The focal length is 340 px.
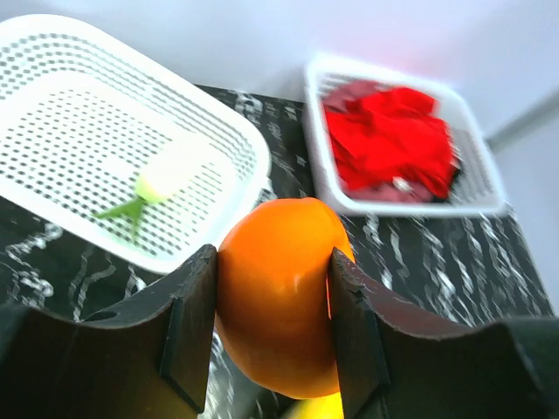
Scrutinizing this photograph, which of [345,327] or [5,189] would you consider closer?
[345,327]

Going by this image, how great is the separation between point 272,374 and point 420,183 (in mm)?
513

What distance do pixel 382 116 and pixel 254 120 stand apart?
8.27 inches

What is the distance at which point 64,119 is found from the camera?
18.07 inches

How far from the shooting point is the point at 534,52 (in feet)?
1.961

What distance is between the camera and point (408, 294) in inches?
4.08

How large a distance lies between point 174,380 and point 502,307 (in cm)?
70.2

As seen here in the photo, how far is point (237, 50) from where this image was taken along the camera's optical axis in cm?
51.8

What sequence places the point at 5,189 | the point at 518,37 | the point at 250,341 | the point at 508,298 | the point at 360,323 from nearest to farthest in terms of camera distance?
1. the point at 360,323
2. the point at 250,341
3. the point at 5,189
4. the point at 518,37
5. the point at 508,298

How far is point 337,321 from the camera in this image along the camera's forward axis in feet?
0.382

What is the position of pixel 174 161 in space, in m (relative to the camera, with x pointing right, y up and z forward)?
(-0.153, 0.073, 0.490)

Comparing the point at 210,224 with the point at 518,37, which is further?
the point at 518,37

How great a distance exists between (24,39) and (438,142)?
607 millimetres

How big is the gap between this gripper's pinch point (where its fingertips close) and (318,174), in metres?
0.394

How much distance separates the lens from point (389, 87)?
604 millimetres

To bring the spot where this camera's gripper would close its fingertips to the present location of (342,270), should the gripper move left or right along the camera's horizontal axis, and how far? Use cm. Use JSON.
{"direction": "right", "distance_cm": 2.3}

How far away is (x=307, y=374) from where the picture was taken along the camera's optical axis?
125mm

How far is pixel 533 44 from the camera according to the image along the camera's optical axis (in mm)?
579

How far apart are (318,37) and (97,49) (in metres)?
0.314

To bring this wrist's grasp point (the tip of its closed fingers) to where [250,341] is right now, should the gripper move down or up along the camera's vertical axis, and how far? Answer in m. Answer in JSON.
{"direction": "down", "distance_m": 0.029}

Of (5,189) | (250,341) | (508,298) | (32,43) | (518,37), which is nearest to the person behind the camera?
(250,341)

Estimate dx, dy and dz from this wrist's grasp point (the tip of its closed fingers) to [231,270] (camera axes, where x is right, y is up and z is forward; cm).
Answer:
(-1.7, -0.3, -1.7)

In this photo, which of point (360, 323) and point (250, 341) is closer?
point (360, 323)

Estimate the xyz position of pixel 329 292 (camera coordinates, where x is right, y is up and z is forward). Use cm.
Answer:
(1.9, -3.1, 13.2)

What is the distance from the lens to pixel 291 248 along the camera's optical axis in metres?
0.129

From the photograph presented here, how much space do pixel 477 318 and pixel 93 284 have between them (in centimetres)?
41.6

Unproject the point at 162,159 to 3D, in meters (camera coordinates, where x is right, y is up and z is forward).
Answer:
(-0.167, 0.076, 0.483)
